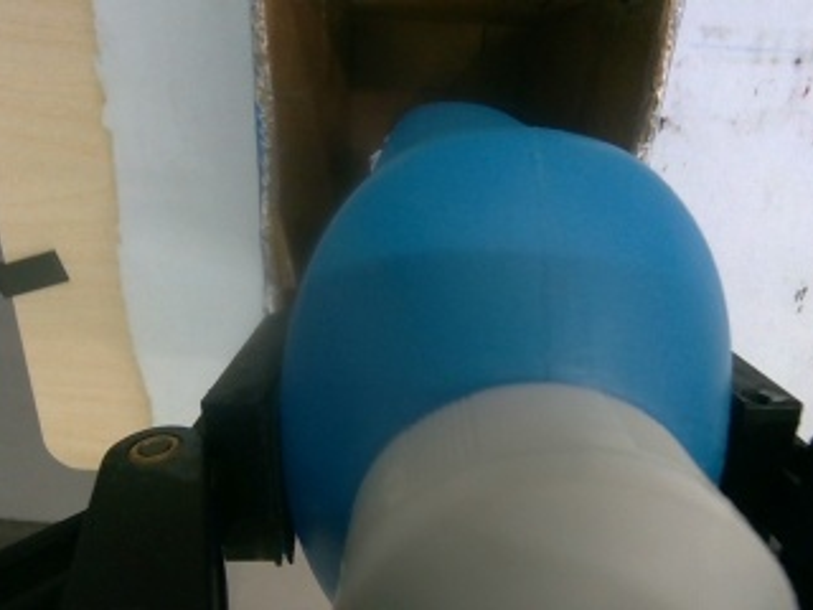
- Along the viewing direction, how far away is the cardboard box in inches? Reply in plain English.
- It's 9.0 in away.
